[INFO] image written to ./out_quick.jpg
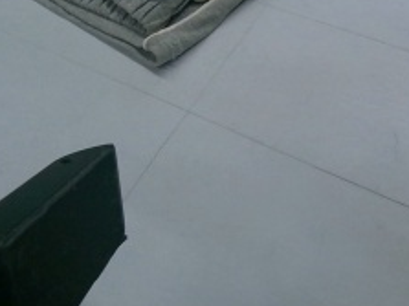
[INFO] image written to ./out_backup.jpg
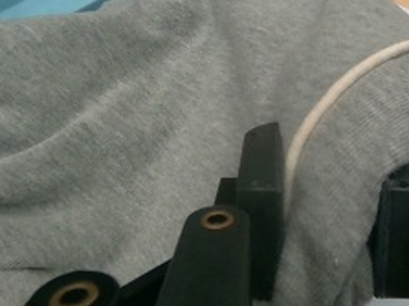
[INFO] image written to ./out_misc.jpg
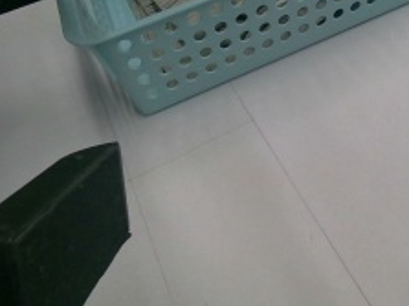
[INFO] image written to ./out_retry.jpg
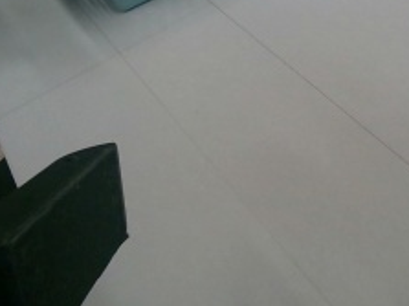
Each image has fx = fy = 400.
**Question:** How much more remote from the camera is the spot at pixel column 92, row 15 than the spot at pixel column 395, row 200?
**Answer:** 162 mm, approximately.

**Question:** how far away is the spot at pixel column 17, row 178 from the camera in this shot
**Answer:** About 295 mm from the camera.

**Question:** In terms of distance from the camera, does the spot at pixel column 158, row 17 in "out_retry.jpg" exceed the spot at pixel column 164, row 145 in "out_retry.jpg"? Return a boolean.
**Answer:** True

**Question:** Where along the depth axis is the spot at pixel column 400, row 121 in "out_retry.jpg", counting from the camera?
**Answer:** The spot at pixel column 400, row 121 in "out_retry.jpg" sits about 245 mm away.

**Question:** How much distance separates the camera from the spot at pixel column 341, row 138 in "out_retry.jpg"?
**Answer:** 250 mm, roughly.

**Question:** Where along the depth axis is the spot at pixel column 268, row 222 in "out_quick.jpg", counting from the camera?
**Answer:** About 187 mm.

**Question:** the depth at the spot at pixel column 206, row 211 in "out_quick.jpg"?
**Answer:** The camera is 197 mm from the spot at pixel column 206, row 211 in "out_quick.jpg".

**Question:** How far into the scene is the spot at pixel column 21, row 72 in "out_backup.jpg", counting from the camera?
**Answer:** Roughly 178 mm from the viewpoint.

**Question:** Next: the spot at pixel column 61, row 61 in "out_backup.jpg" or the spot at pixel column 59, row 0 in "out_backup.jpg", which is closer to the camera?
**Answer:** The nearer one is the spot at pixel column 61, row 61 in "out_backup.jpg".

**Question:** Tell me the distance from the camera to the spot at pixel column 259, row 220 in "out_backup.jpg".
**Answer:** 79 mm.

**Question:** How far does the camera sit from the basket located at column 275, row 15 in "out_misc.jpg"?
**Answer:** About 264 mm from the camera.

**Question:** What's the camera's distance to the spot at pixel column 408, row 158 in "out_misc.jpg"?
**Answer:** The spot at pixel column 408, row 158 in "out_misc.jpg" sits about 232 mm away.

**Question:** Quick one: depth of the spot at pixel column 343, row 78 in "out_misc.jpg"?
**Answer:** About 278 mm from the camera.

